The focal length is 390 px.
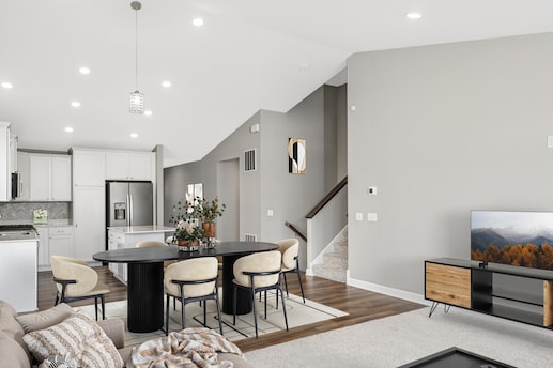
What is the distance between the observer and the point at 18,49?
4.80 m

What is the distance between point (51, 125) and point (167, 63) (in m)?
2.87

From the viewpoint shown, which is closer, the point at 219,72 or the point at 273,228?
the point at 219,72

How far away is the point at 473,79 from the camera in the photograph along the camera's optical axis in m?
4.72

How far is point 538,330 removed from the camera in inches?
159

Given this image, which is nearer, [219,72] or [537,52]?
[537,52]

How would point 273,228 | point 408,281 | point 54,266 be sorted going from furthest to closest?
point 273,228 > point 408,281 > point 54,266

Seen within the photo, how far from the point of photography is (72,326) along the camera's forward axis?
191cm

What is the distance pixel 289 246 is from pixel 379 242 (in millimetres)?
1401

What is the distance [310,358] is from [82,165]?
6388 mm

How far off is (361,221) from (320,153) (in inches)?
104

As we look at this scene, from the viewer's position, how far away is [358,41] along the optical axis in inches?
203

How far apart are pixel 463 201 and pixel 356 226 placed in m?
1.60

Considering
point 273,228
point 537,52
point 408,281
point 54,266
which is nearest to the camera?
point 54,266

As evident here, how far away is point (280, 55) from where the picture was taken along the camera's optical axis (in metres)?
5.81

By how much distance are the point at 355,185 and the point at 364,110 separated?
3.64 ft

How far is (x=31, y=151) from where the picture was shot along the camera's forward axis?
772 cm

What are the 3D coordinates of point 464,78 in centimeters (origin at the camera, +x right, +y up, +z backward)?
(223, 125, -479)

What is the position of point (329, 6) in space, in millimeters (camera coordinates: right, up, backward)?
(528, 1757, -3991)

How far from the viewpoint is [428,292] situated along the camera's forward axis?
14.8 feet

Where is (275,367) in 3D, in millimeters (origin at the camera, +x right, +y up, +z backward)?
(-10, -1483, -3097)

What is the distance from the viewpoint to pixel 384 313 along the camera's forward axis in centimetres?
458

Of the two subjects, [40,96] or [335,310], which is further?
[40,96]
